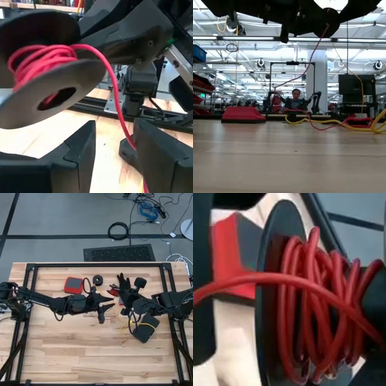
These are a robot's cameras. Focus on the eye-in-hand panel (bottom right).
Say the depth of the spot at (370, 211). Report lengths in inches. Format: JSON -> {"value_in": 100.1}
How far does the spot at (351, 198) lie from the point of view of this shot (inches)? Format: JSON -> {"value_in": 99.0}
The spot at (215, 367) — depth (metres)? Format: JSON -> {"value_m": 0.388}
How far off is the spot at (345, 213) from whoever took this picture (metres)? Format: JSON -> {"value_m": 2.359}
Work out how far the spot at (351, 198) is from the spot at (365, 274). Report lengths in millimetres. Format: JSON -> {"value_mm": 2510}
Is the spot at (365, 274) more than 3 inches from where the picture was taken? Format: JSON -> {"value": true}
